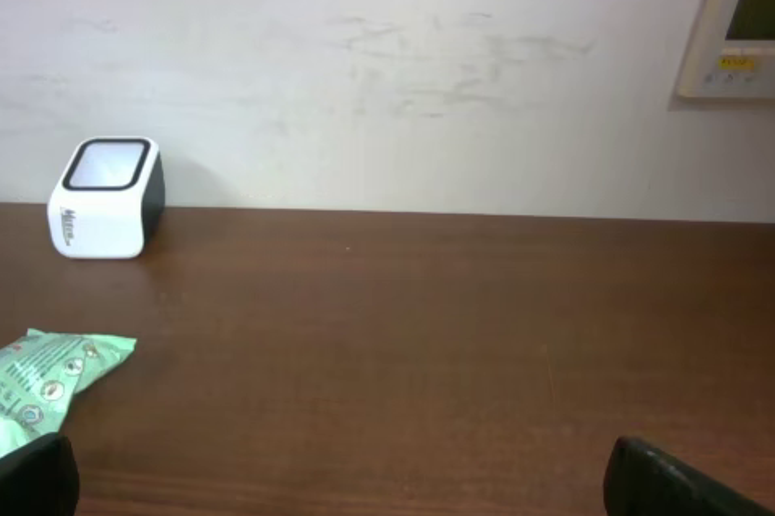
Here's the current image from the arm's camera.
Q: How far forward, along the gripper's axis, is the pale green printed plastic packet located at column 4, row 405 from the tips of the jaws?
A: 142 millimeters
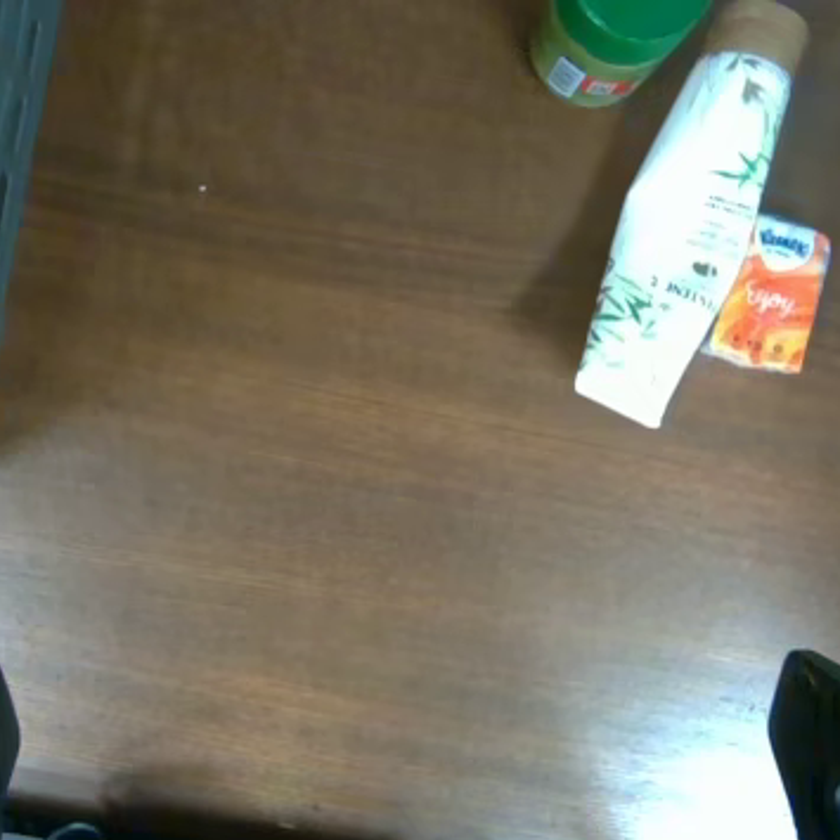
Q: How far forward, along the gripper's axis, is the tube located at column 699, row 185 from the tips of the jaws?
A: 330 millimeters
